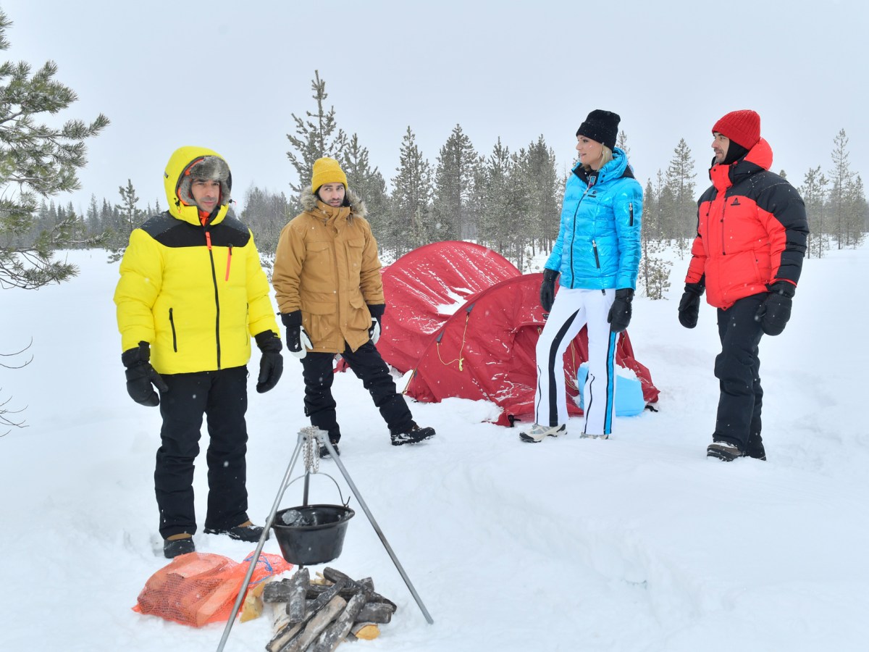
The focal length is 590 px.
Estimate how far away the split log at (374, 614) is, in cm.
233.0
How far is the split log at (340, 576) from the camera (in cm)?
252.9
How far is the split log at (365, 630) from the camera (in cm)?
226.6
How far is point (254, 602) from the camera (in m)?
2.420
